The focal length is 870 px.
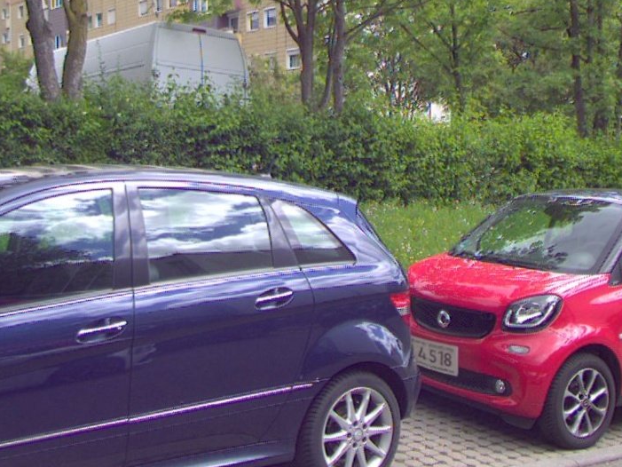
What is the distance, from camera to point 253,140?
1227 cm

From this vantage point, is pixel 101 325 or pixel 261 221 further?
pixel 261 221

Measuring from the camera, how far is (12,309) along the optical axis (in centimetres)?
351

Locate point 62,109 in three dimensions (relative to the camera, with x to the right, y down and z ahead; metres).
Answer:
(-2.97, -1.42, 10.15)

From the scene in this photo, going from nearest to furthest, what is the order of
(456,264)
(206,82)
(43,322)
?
(43,322)
(456,264)
(206,82)

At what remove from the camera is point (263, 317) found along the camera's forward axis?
13.6 ft

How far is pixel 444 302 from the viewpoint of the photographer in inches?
237

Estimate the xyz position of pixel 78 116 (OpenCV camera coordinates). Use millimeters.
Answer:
(-2813, -1355, 10282)

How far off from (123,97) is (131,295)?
24.5 ft

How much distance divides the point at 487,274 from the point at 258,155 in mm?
6919

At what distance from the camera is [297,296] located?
428 centimetres

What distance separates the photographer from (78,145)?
10.3 meters

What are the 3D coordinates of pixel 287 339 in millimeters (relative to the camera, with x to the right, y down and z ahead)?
(-127, 494, 4276)

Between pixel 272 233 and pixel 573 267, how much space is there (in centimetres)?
242

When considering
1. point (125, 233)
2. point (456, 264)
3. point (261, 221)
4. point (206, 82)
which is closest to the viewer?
point (125, 233)

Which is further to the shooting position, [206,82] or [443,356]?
[206,82]

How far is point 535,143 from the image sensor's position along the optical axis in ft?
53.9

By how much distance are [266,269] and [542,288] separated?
2222mm

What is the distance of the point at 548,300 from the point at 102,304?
10.0 feet

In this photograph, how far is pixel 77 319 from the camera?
11.9ft

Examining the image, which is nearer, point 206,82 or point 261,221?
point 261,221

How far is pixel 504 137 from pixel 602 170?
3134 mm

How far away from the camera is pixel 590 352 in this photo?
574 cm
